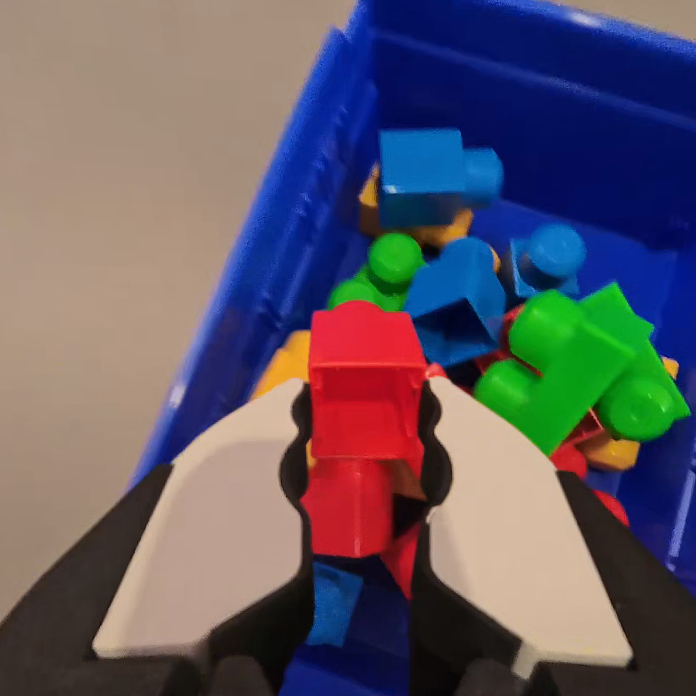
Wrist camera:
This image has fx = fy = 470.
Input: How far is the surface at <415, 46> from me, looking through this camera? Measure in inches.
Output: about 9.3 inches
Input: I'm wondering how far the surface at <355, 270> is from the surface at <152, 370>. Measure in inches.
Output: about 5.1 inches
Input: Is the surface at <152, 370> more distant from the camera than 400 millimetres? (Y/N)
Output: N
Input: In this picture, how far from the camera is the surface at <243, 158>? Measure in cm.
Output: about 31.6 centimetres
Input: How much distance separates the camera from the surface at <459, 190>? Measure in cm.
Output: about 22.7 centimetres
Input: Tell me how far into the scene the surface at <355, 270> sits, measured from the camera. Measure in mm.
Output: about 285 millimetres
